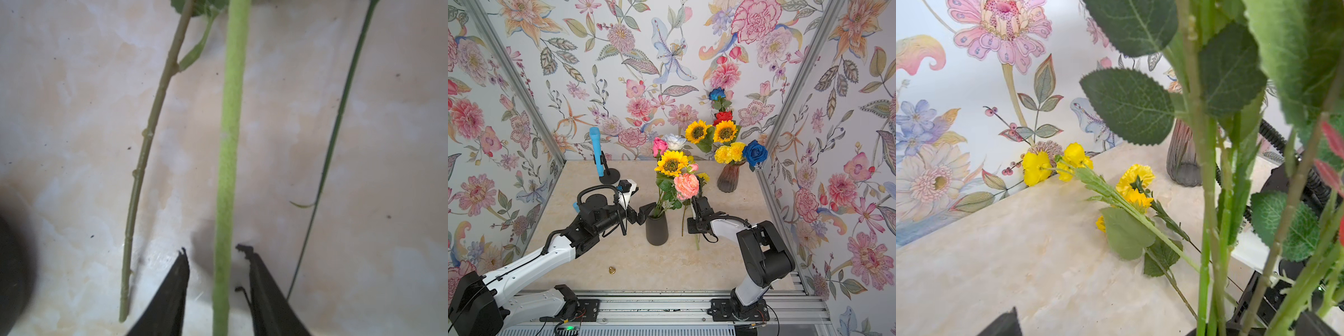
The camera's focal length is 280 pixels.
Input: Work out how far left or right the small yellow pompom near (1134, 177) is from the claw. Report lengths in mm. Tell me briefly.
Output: It's 46mm to the left.
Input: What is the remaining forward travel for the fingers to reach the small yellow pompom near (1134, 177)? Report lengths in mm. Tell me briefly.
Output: 411mm forward.
